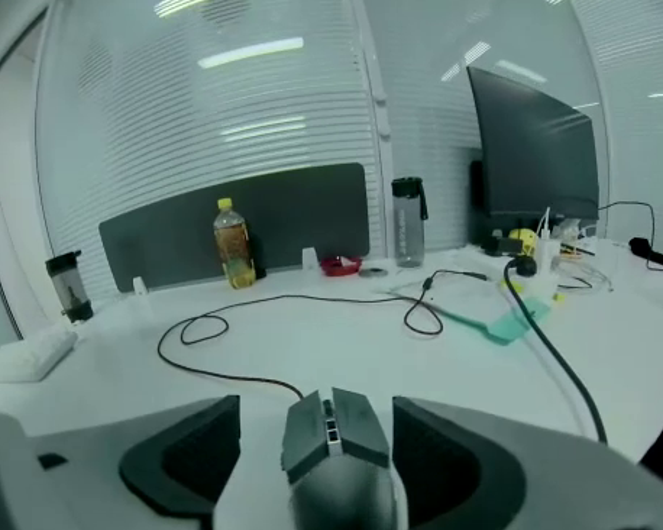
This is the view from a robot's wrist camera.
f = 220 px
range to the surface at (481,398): 15 cm
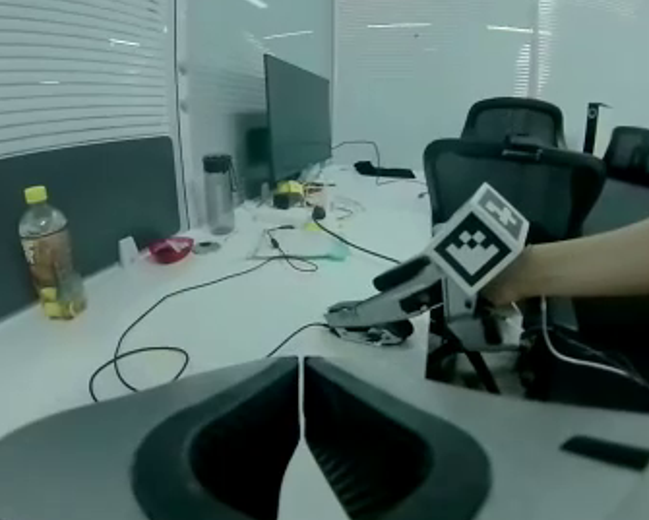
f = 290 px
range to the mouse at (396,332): 39 cm
